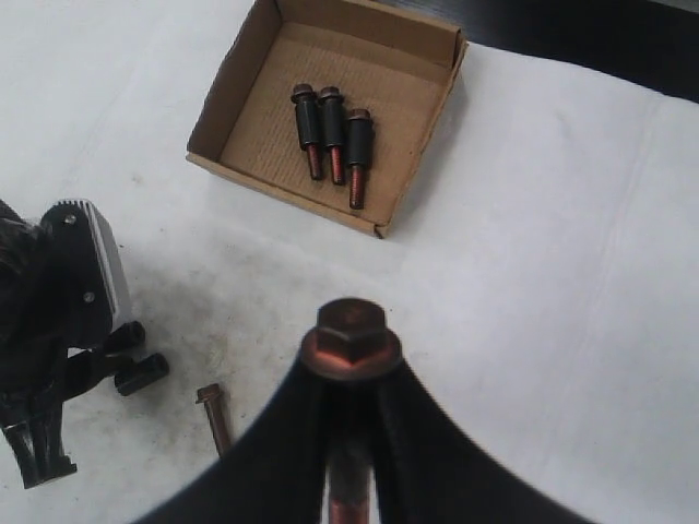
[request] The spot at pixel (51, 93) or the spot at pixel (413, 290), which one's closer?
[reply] the spot at pixel (413, 290)
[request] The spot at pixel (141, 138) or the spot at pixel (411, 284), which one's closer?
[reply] the spot at pixel (411, 284)
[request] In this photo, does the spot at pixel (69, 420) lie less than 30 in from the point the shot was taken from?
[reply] yes
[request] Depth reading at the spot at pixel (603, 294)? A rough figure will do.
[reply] 14 in
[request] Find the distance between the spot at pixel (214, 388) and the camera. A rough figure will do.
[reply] 15 in
